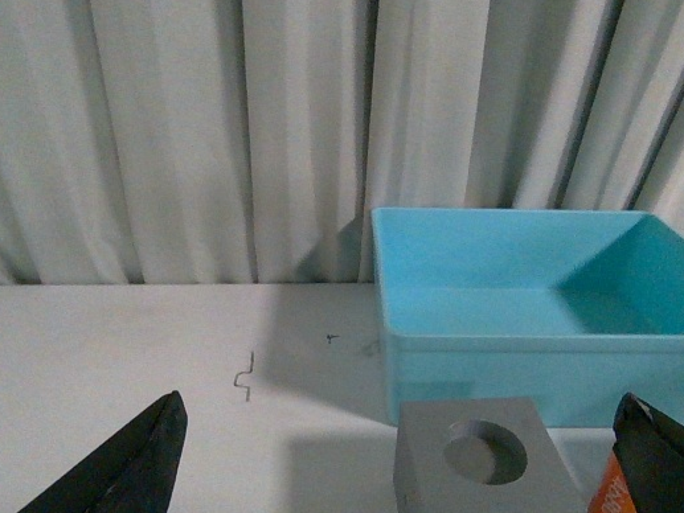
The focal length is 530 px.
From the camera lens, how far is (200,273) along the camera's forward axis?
628 mm

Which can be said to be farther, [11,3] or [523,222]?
[523,222]

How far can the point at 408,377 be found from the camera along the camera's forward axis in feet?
1.305

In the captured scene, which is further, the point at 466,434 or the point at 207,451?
the point at 207,451

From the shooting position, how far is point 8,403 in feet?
1.497

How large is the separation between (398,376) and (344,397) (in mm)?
85

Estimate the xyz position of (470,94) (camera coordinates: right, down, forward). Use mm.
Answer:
(125, -157, 522)

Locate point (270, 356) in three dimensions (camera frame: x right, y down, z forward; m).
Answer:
(-0.070, 0.098, 0.515)

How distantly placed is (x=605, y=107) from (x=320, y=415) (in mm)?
415

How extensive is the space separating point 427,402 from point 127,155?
39.0 centimetres

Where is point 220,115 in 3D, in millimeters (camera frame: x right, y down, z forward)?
(-120, -138, 529)

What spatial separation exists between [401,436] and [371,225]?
11.31 inches

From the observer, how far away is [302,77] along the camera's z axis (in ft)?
1.653

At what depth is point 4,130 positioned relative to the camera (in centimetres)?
51.7

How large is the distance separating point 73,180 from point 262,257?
213mm

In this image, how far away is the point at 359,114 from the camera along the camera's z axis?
1.747 ft

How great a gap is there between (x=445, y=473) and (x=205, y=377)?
269 mm

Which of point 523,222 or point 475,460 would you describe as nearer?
point 475,460

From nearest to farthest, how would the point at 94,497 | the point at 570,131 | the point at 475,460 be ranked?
1. the point at 94,497
2. the point at 475,460
3. the point at 570,131

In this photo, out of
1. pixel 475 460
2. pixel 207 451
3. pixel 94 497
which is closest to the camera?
pixel 94 497

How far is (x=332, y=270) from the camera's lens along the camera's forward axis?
0.630m

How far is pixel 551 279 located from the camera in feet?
2.027

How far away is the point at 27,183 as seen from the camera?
0.547m
